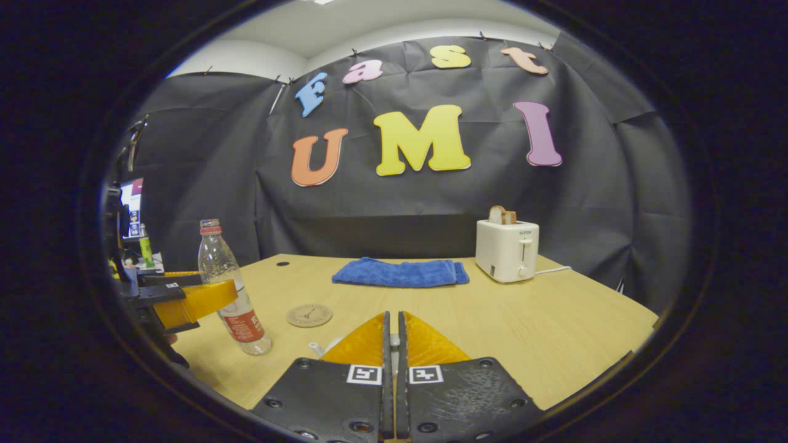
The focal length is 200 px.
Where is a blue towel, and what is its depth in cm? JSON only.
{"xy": [400, 272], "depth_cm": 55.1}
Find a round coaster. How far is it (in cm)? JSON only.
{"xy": [309, 315], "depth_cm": 34.0}
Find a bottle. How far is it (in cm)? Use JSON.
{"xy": [245, 326], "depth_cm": 18.4}
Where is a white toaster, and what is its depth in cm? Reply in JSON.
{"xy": [506, 249], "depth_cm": 41.7}
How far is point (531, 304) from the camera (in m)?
0.310
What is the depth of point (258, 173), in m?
0.857
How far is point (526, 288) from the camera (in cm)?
38.6
